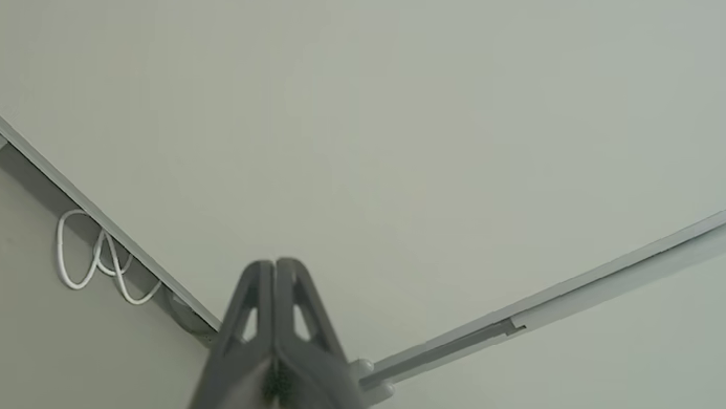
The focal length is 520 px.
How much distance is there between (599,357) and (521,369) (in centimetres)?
13.5

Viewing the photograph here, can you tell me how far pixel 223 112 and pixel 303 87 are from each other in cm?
11.1

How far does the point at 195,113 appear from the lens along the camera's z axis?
26.14 inches

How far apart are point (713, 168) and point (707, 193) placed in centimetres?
4.1

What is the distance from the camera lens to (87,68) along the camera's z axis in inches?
24.38

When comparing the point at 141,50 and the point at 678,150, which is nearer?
the point at 141,50

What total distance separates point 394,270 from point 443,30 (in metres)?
0.364

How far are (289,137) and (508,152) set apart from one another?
30.0cm

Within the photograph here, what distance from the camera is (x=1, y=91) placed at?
62.2cm

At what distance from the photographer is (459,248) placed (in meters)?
0.814

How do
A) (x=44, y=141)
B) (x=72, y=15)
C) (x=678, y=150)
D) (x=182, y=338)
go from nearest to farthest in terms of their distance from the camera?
(x=72, y=15)
(x=44, y=141)
(x=678, y=150)
(x=182, y=338)

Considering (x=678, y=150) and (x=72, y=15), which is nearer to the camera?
(x=72, y=15)

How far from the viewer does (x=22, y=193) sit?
0.704 metres

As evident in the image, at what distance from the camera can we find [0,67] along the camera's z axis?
60.5 centimetres

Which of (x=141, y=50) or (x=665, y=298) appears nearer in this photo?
(x=141, y=50)

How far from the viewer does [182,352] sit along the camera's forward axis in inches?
33.20

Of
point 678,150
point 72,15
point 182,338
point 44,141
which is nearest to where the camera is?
point 72,15

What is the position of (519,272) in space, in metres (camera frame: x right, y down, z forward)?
(0.246, 0.108, 0.847)

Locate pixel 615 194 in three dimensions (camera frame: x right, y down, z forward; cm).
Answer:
(35.9, -1.3, 78.5)

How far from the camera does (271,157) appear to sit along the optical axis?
0.708 meters

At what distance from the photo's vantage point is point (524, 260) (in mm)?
837

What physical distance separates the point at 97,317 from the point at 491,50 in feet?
2.162

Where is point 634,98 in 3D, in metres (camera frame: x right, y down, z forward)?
(0.346, -0.136, 0.712)
